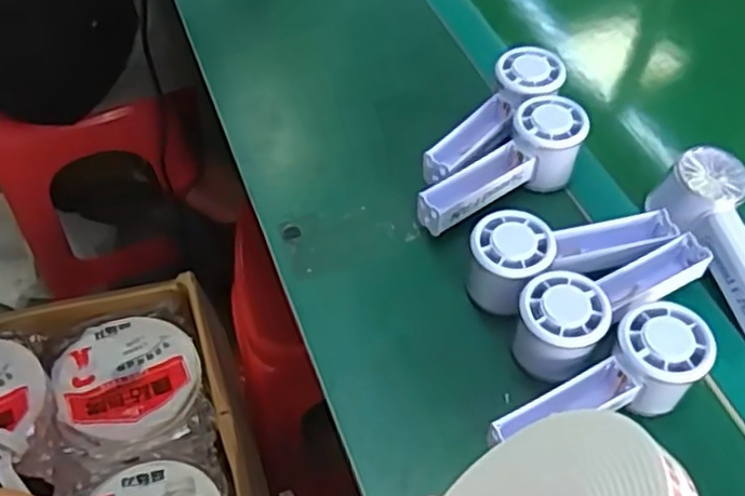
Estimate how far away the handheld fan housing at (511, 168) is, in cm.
58.2
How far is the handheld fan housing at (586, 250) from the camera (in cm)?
53.6
